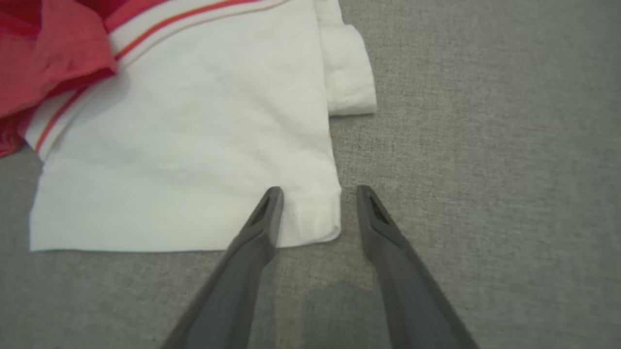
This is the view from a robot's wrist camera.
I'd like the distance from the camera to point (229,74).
4.1 in
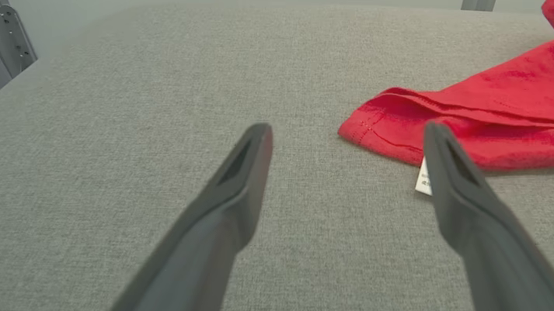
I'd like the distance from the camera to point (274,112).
11.4 in
